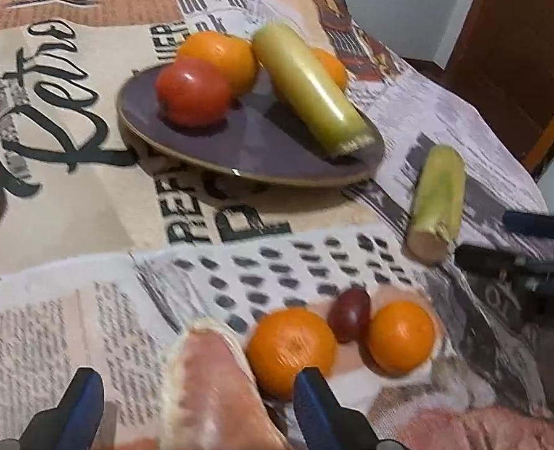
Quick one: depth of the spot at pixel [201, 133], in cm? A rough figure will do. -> I'd say 25 cm.
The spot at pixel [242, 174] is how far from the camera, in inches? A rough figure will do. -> Approximately 8 in.
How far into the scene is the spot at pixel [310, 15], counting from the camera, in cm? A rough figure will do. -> 44 cm.
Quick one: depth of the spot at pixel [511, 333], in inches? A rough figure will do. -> Maybe 8 in.
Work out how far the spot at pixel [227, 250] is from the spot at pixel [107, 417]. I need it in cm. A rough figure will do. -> About 10 cm.
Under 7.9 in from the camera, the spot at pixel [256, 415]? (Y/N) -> Y
